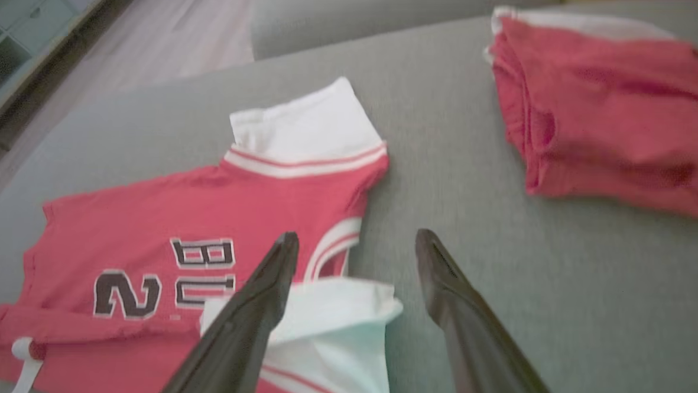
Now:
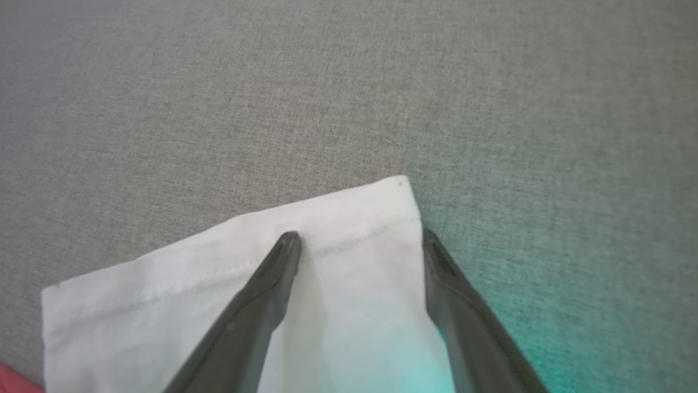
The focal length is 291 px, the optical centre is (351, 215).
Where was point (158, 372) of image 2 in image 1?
[257, 146]
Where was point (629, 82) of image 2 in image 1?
[405, 52]
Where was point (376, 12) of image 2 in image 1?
[328, 54]
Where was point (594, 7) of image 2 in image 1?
[398, 39]
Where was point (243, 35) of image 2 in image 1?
[280, 68]
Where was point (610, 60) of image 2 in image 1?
[401, 49]
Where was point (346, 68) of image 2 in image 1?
[318, 68]
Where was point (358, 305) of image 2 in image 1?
[325, 114]
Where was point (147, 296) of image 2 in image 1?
[252, 131]
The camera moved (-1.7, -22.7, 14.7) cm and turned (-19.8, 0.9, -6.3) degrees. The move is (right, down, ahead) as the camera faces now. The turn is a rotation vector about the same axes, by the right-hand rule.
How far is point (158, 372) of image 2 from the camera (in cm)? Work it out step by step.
Same point in image 1: (257, 146)
Lens distortion: small
With the camera's turn undone = (257, 146) rotated by (19.8, -0.9, 6.3) degrees = (251, 11)
Parallax in y = 11 - 372 = -361 px
Pixels from centre = 11 - 215 = -204 px
Depth = (focal length × move down - pixels from centre × move ahead) / parallax = (291 × (-22.7) - (-204) × 14.7) / (-361) = (-6605.7 - (-2998.8)) / (-361) = -3606.9 / (-361) = 10.0 cm
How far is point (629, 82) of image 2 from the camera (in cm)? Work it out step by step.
Same point in image 1: (405, 52)
Lens distortion: too large to triangulate
Estimated depth ≈ 9.8 cm
